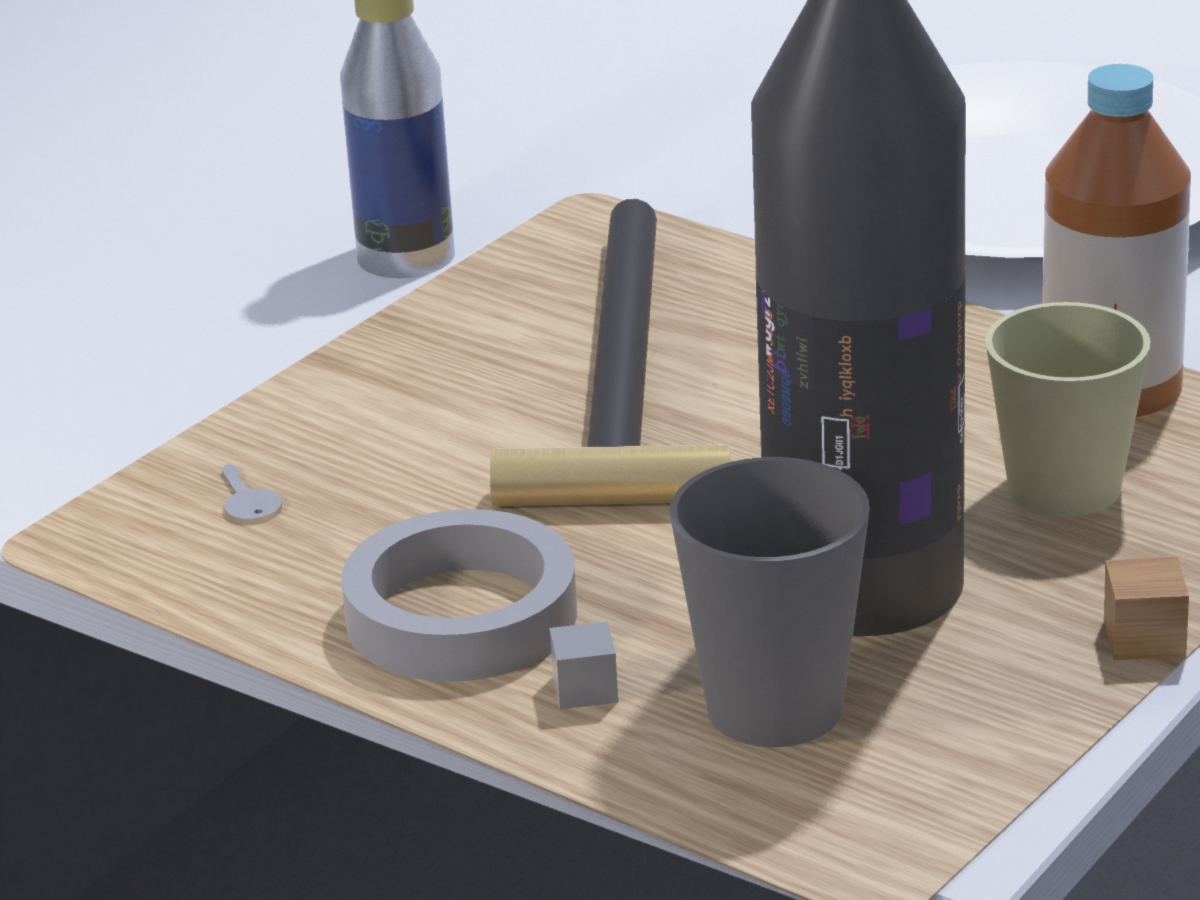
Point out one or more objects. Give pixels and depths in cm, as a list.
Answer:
- key (249, 500): 161.8 cm
- bottle (396, 144): 177.5 cm

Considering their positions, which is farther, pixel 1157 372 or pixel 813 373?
pixel 1157 372

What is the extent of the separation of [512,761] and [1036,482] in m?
0.294

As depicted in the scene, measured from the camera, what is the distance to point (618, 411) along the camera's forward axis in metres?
1.628

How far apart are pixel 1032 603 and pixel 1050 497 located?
73 millimetres

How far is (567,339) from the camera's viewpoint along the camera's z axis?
1.745 metres

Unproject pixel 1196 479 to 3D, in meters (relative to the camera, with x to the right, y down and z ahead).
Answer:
(0.275, 0.014, 1.598)

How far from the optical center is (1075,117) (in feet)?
6.303

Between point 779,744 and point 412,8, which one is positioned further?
point 412,8

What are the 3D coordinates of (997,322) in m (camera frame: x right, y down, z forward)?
(0.181, -0.058, 1.577)

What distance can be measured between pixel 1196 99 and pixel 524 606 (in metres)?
0.601

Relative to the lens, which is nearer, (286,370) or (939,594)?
(939,594)

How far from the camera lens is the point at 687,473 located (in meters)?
1.586

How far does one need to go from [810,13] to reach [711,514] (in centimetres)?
21.1

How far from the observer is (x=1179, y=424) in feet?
5.388

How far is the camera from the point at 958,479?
1.490 m

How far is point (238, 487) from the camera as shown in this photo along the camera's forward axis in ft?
5.347

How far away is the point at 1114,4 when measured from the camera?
6.809 feet
